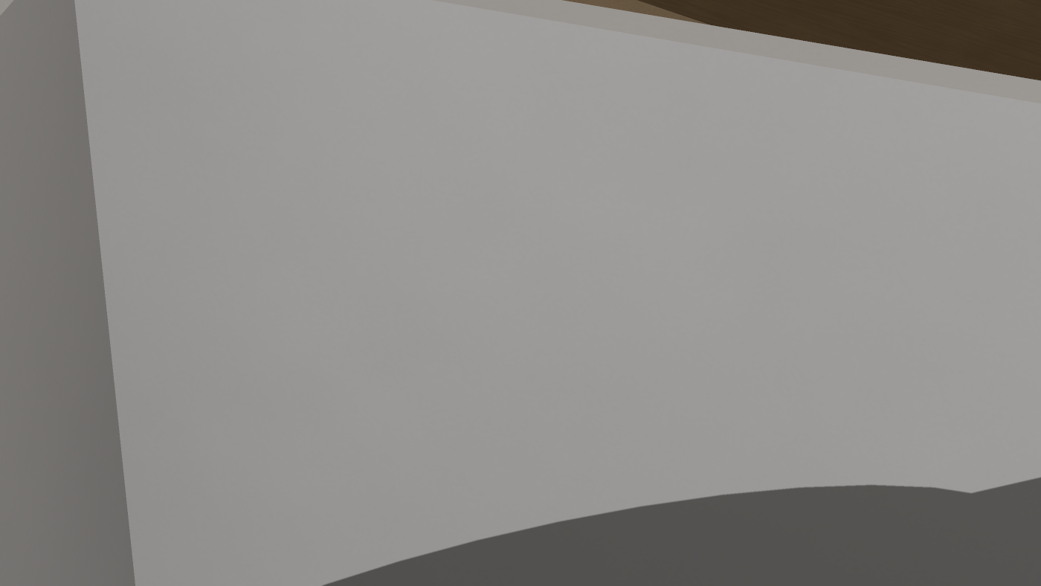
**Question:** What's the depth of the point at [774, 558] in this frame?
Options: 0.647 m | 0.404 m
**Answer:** 0.404 m

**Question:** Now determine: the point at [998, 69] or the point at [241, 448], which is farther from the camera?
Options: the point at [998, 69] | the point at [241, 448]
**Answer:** the point at [998, 69]

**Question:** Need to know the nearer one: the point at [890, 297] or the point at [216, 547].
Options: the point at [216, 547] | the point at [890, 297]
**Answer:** the point at [890, 297]

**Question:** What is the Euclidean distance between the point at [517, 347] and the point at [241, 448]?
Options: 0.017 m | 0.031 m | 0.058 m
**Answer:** 0.058 m

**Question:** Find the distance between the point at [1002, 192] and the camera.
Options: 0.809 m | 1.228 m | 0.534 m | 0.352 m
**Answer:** 0.352 m

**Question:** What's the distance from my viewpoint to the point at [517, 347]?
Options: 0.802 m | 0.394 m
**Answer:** 0.394 m

